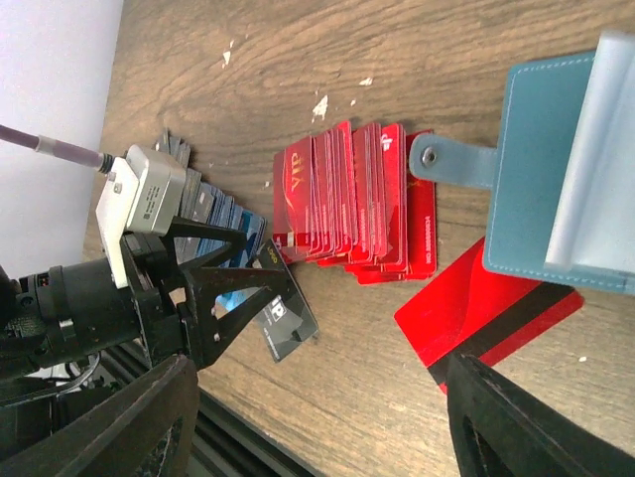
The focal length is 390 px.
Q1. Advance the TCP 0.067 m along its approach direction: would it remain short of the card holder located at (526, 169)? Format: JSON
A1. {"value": true}

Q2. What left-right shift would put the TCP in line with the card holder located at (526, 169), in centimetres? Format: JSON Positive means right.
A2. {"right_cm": 9.8}

